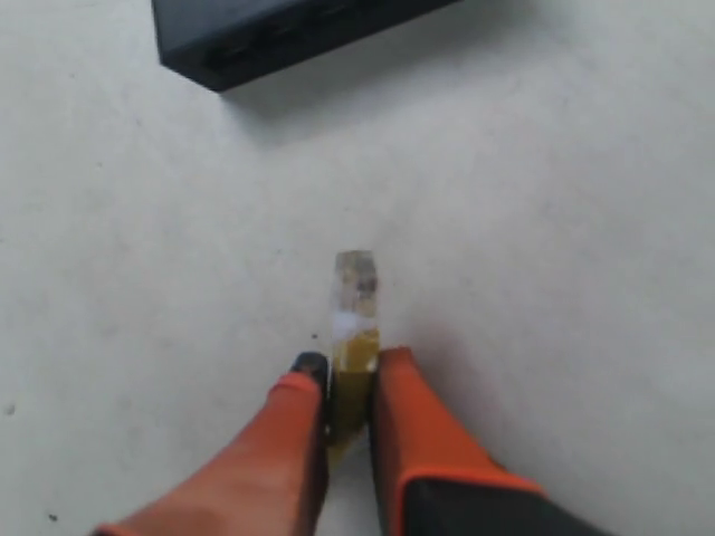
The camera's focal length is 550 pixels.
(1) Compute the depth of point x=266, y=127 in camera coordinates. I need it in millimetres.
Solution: From where the picture was taken, point x=266, y=127 is about 152 mm away.
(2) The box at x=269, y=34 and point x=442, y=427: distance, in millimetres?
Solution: The distance separating the box at x=269, y=34 and point x=442, y=427 is roughly 100 mm.
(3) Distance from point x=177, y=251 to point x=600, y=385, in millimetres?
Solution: Measured point to point, point x=600, y=385 and point x=177, y=251 are 116 mm apart.
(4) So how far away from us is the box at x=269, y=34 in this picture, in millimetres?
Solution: The camera sees the box at x=269, y=34 at a depth of 135 mm.
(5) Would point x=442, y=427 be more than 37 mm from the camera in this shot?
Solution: yes
